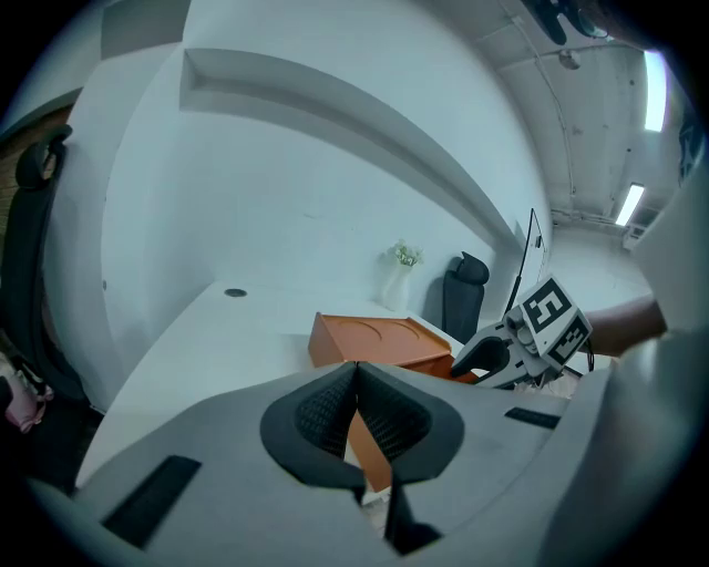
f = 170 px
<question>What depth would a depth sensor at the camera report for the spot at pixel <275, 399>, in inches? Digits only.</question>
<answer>2.2</answer>
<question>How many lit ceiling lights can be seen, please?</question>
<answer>There are two lit ceiling lights.</answer>
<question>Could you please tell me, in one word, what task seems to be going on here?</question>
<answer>Grasping</answer>
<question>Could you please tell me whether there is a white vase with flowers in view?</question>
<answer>Yes, there is a white vase with flowers on the table.</answer>
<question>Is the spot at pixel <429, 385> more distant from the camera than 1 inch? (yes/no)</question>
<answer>yes</answer>
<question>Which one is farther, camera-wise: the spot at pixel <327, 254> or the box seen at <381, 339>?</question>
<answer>spot at pixel <327, 254></answer>
